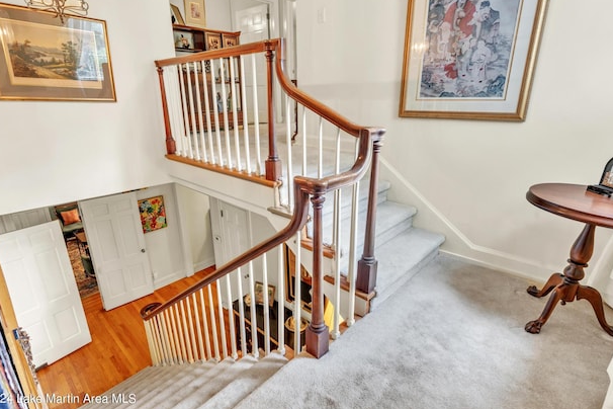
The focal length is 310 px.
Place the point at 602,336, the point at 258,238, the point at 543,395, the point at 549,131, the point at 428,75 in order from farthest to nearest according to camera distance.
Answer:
the point at 258,238
the point at 428,75
the point at 549,131
the point at 602,336
the point at 543,395

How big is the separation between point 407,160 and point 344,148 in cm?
75

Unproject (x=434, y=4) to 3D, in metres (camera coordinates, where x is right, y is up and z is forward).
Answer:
(0.95, 1.49, 2.35)

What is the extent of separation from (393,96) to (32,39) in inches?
124

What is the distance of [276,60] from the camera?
6.38 feet

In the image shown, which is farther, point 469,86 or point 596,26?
point 469,86

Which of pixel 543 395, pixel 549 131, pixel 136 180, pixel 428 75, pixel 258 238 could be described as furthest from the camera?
pixel 258 238

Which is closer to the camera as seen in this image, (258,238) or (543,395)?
(543,395)

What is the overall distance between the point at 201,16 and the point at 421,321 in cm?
501

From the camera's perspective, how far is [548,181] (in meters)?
2.17

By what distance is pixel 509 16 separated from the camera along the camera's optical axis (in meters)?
2.08

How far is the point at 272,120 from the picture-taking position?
6.88 feet

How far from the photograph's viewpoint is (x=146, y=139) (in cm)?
340

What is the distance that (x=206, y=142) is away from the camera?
3.65 m

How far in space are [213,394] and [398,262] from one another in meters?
1.42

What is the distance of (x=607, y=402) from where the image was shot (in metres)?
1.09

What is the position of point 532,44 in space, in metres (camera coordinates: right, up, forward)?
(1.45, 1.03, 2.04)

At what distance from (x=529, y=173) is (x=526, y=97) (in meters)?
0.52

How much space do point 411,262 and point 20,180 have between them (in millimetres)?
3398

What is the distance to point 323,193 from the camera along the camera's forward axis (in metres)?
1.27

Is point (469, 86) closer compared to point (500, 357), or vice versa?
point (500, 357)

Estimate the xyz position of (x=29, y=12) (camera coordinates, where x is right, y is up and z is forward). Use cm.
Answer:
(-231, 160, 255)

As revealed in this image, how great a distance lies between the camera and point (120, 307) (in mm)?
4918
